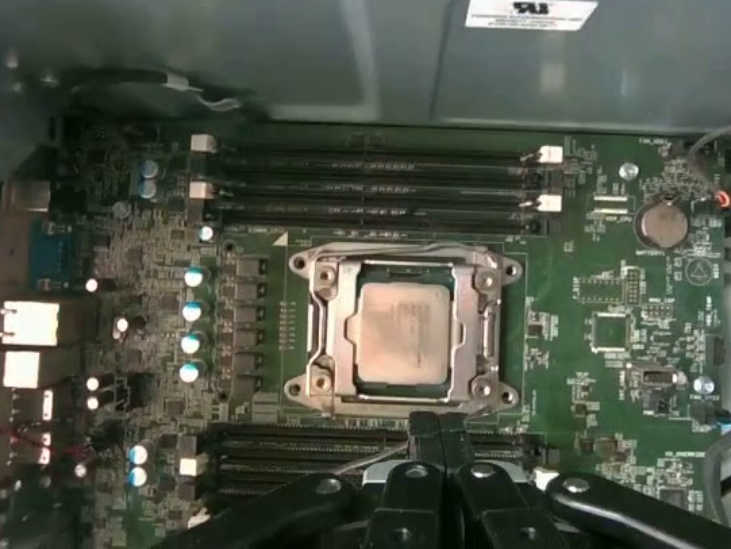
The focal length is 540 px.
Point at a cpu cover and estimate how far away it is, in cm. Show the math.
Position in the image: (477, 330)
Edges: (310, 327), (498, 333)
Apparent size = √((498 - 310)² + (333 - 327)²) = 188 px
Real size ≈ 8.1 cm
Depth = focal length × real size / apparent size = 540 × 8.1 / 188 = 23.3 cm
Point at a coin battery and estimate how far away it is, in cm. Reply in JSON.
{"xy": [666, 222], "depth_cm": 23.4}
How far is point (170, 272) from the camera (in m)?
0.239
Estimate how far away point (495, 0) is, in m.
0.126
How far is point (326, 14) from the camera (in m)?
0.140
